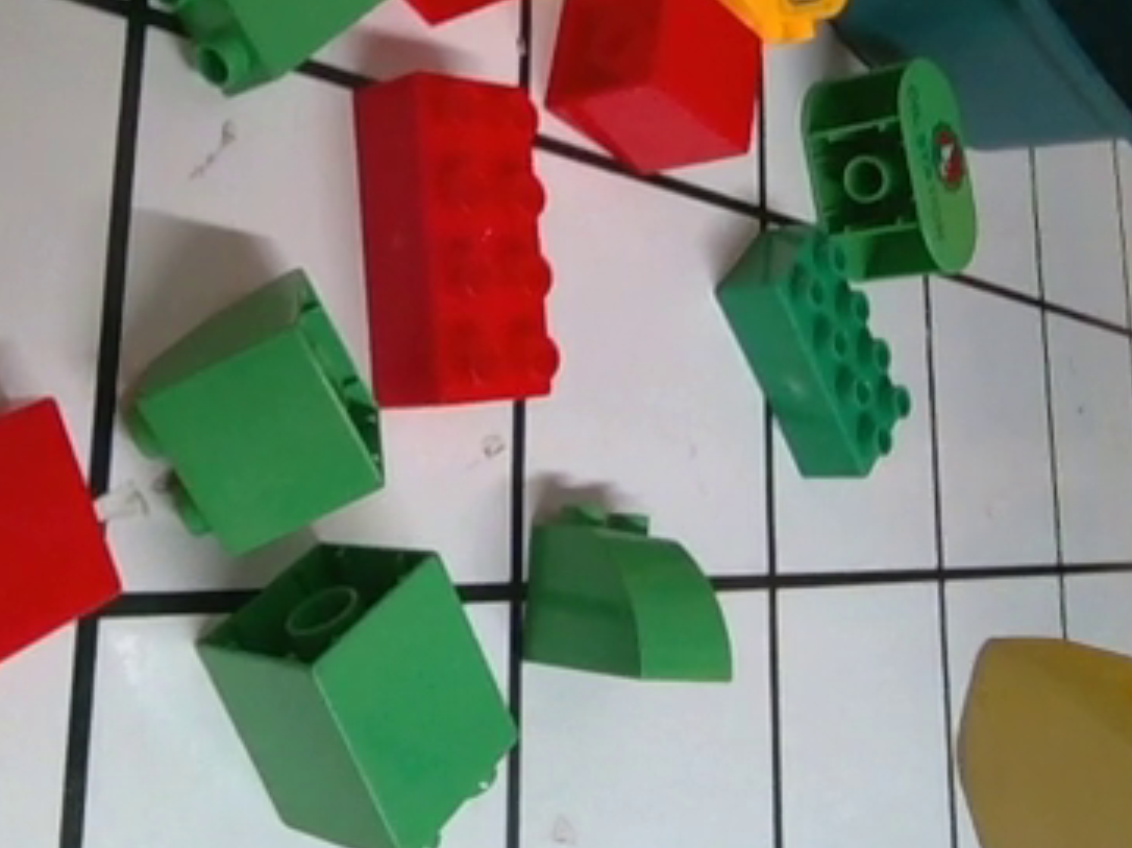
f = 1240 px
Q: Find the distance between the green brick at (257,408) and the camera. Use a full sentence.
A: The depth at the green brick at (257,408) is 19.4 cm.
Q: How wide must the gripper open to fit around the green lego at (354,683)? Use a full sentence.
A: The green lego at (354,683) has a width of 4.3 cm.
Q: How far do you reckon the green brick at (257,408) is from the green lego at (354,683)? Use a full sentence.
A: As the crow flies, the green brick at (257,408) to the green lego at (354,683) is 4.5 cm.
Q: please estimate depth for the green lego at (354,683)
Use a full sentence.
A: Along the camera's viewing axis, the green lego at (354,683) is 19.0 cm out.
